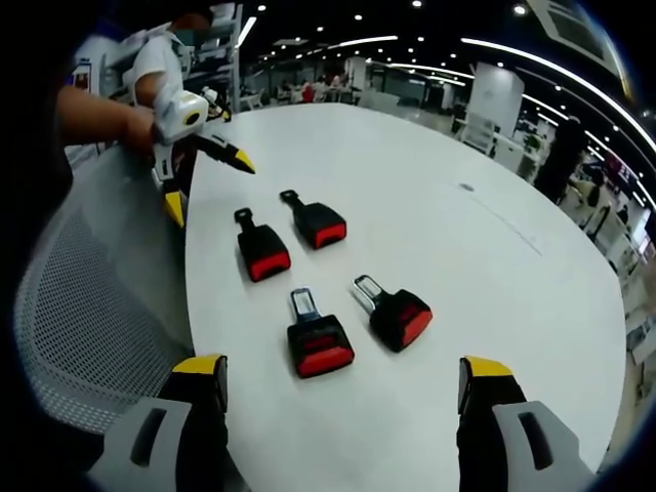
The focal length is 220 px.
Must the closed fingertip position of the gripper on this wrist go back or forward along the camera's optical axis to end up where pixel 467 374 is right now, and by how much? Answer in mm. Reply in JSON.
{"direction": "back", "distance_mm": 48}

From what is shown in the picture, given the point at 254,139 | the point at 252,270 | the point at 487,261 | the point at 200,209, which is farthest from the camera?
the point at 254,139

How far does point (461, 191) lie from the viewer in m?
0.458

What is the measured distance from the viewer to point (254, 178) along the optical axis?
0.428 meters

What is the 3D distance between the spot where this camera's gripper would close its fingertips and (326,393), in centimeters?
7.1

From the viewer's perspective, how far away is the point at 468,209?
39.9 cm

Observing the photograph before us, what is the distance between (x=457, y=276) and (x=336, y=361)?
203 mm

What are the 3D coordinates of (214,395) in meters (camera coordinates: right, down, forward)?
(-0.049, 0.059, 0.066)

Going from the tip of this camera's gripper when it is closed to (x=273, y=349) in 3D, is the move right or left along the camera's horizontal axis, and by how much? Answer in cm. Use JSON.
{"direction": "left", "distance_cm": 6.2}

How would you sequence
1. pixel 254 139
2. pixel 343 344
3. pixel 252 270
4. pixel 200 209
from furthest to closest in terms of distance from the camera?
pixel 254 139, pixel 200 209, pixel 252 270, pixel 343 344

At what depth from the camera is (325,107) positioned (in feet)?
4.352

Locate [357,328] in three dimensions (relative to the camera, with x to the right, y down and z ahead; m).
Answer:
(0.023, 0.075, 0.210)

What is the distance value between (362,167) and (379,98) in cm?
136.0

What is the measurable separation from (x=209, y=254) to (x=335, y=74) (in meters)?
5.966

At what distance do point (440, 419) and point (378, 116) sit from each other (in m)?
1.445

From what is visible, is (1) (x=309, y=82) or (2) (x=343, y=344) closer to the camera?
(2) (x=343, y=344)

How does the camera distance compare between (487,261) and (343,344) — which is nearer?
(343,344)

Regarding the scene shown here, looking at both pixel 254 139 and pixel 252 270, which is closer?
pixel 252 270

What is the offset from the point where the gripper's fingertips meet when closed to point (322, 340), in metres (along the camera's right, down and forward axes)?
(-0.014, 0.011, 0.046)

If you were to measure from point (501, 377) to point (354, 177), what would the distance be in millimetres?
439

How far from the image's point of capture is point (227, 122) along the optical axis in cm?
97.0

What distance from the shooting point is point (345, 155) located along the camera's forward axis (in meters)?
0.546

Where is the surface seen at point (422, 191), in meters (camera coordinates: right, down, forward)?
(0.191, -0.135, 0.428)

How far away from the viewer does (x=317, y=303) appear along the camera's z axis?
0.228 meters

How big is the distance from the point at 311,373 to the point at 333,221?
0.600 feet

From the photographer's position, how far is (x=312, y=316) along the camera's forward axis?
20.4 cm

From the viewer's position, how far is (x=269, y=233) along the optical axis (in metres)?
0.261
